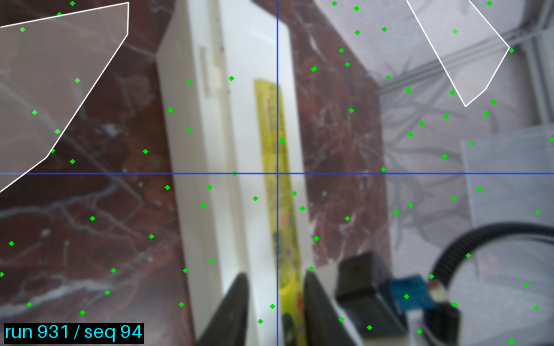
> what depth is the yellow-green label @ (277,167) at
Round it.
6 inches.
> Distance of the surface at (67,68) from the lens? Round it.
6 inches.
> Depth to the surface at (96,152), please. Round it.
6 inches.
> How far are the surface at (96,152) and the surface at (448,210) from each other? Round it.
33 inches.
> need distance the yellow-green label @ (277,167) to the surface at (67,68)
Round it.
7 inches.
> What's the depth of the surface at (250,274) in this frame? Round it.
5 inches.
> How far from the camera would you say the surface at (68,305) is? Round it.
5 inches.
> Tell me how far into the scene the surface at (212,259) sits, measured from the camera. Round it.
5 inches.
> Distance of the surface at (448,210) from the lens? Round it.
24 inches.
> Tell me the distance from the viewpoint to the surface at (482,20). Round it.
21 inches.
